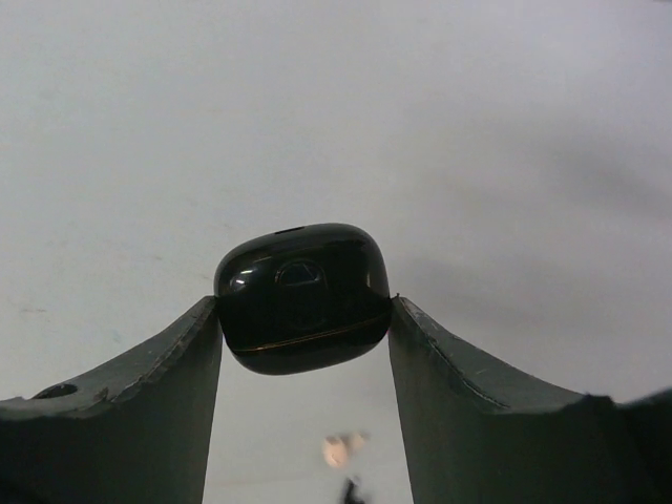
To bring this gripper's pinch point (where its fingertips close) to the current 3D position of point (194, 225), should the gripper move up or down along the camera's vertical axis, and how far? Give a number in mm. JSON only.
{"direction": "up", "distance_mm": 33}

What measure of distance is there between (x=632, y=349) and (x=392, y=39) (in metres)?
0.361

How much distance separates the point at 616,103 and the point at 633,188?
76 mm

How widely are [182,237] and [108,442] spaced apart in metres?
0.200

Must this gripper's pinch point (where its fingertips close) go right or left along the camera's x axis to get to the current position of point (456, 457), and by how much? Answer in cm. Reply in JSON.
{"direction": "right", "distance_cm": 3.1}

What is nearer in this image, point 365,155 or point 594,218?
point 365,155

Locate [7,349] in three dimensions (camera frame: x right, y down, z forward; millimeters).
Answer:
(-167, 49, 217)

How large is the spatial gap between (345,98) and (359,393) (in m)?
0.194

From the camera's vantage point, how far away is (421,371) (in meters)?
0.105

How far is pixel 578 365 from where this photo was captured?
40.5 cm

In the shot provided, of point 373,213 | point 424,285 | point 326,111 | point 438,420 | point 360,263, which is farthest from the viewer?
point 424,285

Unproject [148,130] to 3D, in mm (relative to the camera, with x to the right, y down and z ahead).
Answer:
(-100, -64, 233)

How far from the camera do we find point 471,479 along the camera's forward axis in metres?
0.074

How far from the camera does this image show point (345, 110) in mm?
280

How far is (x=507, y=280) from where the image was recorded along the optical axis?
1.166 feet

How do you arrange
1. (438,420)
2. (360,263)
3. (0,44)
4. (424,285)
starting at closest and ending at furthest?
(438,420) < (360,263) < (0,44) < (424,285)

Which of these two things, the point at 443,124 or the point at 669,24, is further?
the point at 669,24

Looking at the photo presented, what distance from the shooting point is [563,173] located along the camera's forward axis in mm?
366

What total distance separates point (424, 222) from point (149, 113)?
0.614 feet

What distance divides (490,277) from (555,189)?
0.296 feet

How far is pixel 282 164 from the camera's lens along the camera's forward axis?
26.7 cm

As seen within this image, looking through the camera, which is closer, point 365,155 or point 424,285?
point 365,155

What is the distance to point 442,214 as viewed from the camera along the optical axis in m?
0.321

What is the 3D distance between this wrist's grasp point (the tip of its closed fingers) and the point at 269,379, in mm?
149

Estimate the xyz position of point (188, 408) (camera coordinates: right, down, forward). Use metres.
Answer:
(-0.032, 0.034, 0.097)

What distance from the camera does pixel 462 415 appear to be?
7.9 centimetres

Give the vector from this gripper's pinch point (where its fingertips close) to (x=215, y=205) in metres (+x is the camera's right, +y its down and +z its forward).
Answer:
(-0.059, -0.044, 0.104)
